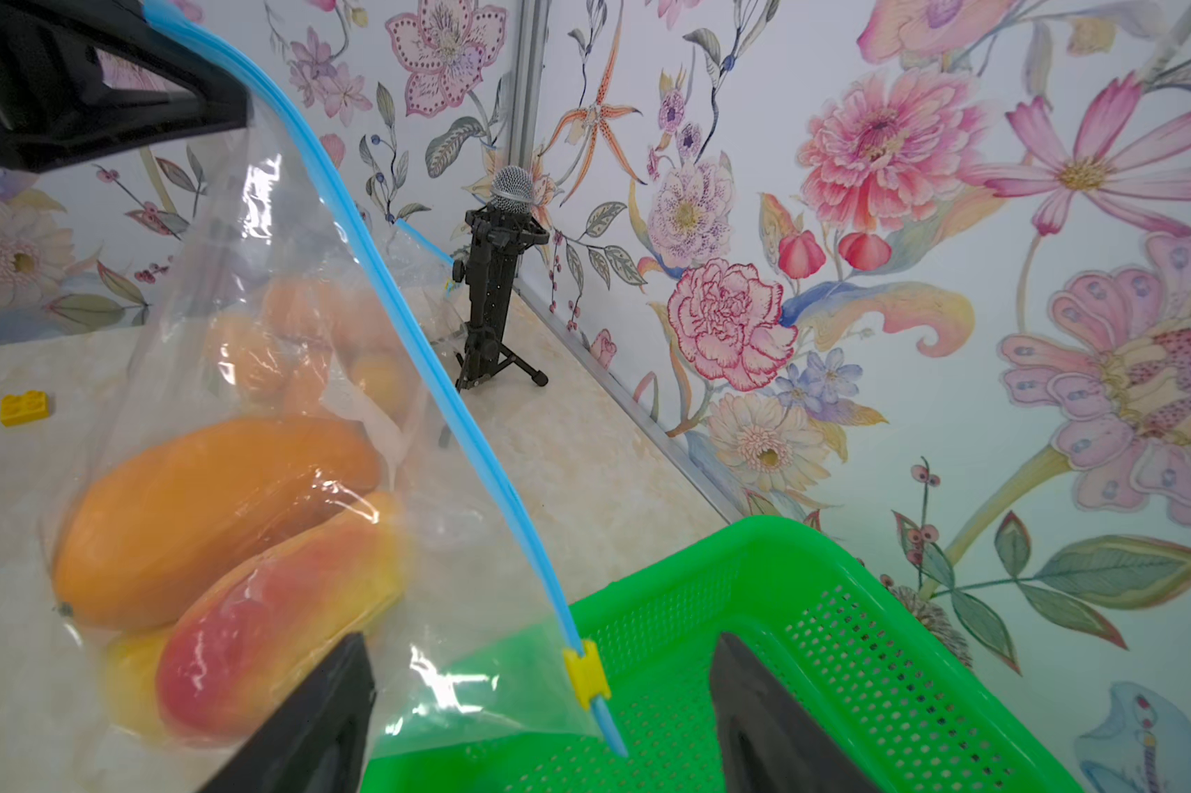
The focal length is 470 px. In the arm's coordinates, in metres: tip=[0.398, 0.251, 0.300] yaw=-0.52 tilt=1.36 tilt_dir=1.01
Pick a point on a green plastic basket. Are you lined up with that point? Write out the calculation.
Green plastic basket: pixel (766, 581)
Where the gripper would land, going straight down: below the image
Offset right in the image: about 0.220 m
Offset up in the image: about 0.173 m
Image right, in the arm's axes = (cos(yaw), sin(yaw)) = (cos(-0.52), sin(-0.52)) = (0.868, -0.497)
Image up, in the arm's axes = (-sin(yaw), cos(yaw)) = (0.497, 0.868)
Move = offset right * image right + offset up * image up = 0.220 * (0.868, -0.497) + 0.173 * (0.497, 0.868) = (0.277, 0.041) m
Target = tip + move = (0.398, 0.251) + (0.277, 0.041) = (0.675, 0.292) m
Length of the move = sqrt(0.277^2 + 0.041^2) = 0.280 m
Lined up (within 0.02 m)? 0.280 >= 0.02, so no
